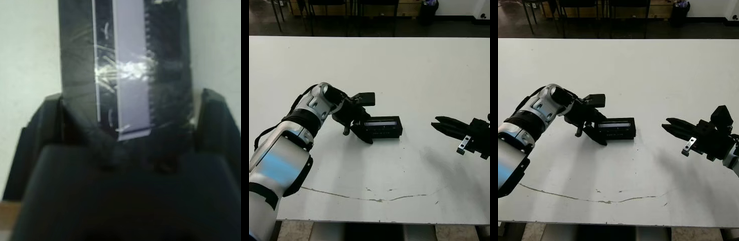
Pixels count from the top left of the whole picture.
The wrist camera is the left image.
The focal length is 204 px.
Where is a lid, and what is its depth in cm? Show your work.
Position in the image: (132, 43)
Edge pixels: (61, 54), (189, 49)
Size in pixels = √((189 − 61)² + (54 − 49)²) = 128 px
Physical size ≈ 5.5 cm
Depth = focal length × physical size / size in pixels = 204 × 5.5 / 128 = 8.8 cm
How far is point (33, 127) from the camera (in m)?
0.081
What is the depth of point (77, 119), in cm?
8.7
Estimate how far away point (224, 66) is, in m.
0.122
